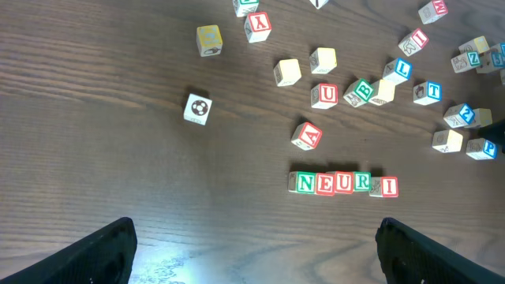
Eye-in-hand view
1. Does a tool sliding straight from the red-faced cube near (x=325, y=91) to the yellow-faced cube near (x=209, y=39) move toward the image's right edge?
No
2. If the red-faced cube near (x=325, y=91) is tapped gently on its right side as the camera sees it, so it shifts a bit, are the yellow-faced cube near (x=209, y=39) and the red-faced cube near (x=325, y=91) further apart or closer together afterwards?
Closer together
